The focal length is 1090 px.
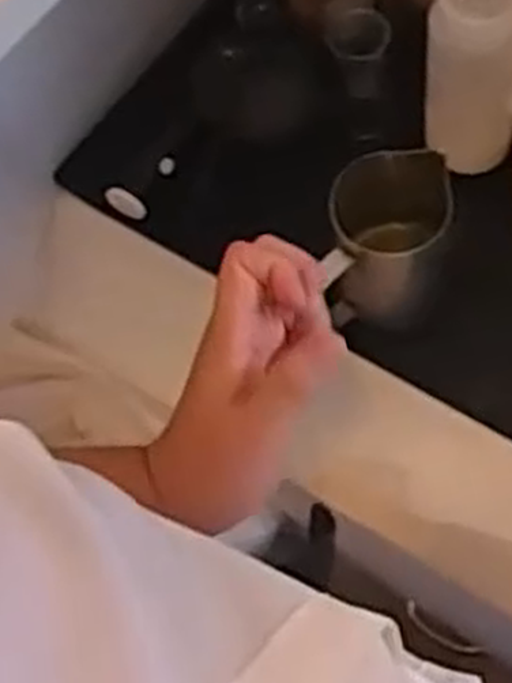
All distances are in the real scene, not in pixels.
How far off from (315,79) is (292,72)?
0.069ft

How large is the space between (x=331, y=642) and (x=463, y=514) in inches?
15.72

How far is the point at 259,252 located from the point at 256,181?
0.270 m

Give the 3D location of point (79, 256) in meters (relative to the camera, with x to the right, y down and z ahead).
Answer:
(-0.128, -0.064, 0.817)

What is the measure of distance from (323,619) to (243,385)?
0.193 metres

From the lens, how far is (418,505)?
723 mm

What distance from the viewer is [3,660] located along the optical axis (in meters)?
0.274

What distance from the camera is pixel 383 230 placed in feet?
2.539

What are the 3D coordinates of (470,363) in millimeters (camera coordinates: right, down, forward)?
(153, 16, 779)

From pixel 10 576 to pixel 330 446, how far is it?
1.441ft

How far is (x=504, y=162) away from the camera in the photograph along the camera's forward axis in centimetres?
79.3

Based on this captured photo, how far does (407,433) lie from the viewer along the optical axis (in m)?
0.737

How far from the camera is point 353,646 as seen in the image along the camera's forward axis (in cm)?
33.7

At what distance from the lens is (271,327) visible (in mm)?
556

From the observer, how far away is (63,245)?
821 mm

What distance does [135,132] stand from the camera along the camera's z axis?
818 millimetres

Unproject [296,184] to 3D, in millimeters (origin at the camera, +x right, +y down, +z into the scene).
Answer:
(29, -115, 795)

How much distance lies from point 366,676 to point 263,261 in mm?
248
